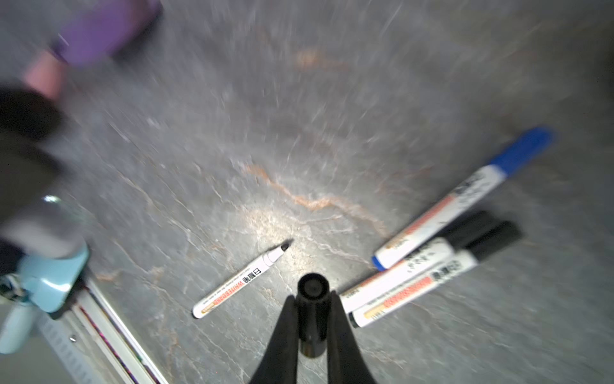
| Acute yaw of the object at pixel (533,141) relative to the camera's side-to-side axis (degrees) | 43° |
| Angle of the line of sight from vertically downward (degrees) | 17° |
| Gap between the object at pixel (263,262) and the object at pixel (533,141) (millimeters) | 70 mm |
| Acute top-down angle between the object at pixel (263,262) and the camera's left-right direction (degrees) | 37° |
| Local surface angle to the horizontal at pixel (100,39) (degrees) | 16° |
